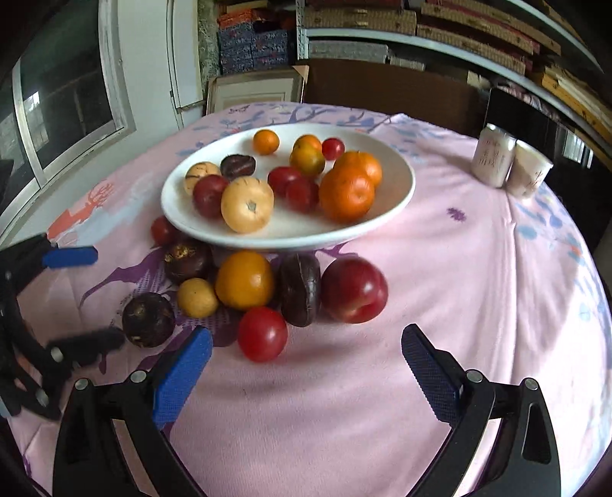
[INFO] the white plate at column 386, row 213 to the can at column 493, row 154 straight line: 26.2cm
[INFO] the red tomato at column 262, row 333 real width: 2.7cm
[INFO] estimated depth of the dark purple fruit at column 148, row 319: 12.0cm
